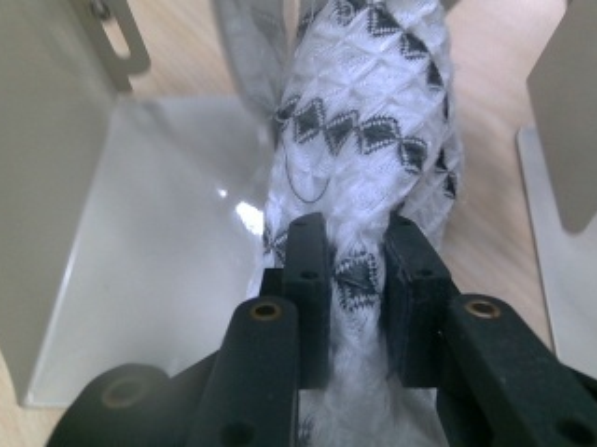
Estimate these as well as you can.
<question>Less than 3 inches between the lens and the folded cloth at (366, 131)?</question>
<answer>no</answer>
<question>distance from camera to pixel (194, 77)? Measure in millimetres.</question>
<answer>206</answer>
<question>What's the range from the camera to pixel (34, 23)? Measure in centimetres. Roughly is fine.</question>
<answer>14</answer>
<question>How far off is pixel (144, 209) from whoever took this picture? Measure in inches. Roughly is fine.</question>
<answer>7</answer>
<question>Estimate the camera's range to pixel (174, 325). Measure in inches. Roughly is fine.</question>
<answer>6</answer>
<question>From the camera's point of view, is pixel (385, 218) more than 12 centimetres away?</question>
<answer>no</answer>
